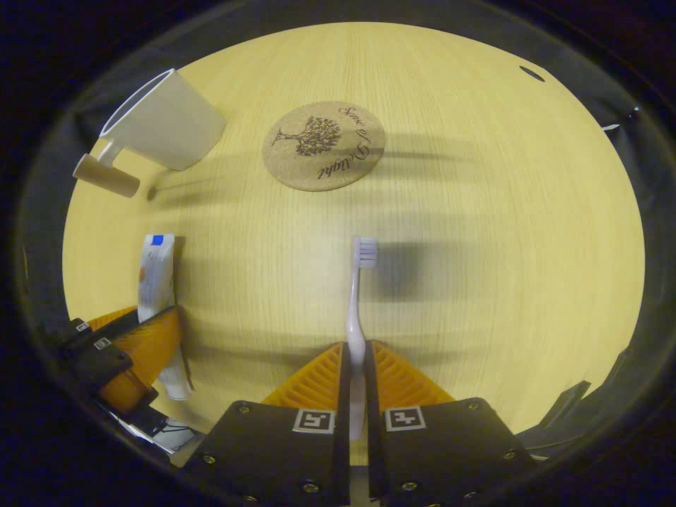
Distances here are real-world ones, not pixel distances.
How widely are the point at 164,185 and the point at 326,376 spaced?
0.21 metres

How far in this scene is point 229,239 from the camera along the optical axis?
0.472 ft

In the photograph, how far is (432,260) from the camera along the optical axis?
0.421 ft

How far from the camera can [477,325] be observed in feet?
0.40

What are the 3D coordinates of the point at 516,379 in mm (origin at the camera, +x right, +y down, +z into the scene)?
(138, 106, 112)

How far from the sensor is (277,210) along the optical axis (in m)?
0.14

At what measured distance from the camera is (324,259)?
0.14 metres

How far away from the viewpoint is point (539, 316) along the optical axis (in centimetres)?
11.5

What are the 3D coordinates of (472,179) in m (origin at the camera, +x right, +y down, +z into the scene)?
(0.087, -0.058, 0.129)

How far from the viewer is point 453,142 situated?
132 mm

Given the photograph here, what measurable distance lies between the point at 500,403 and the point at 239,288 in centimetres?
22.4

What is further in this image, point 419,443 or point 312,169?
point 312,169

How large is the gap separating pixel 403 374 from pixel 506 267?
0.10 metres

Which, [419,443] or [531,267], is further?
[531,267]

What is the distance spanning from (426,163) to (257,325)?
0.529ft

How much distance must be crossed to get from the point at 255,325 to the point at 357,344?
0.07 m

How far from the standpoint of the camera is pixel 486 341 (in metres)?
0.12

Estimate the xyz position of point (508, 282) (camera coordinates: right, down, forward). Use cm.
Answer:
(11.2, 1.8, 12.1)

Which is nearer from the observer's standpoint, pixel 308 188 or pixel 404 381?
pixel 404 381

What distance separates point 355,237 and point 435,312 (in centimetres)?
6.9

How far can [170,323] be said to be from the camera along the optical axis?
4.75 inches

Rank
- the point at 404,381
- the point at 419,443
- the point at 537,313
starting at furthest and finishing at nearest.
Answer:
the point at 537,313
the point at 404,381
the point at 419,443

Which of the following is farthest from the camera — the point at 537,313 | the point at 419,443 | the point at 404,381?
the point at 537,313
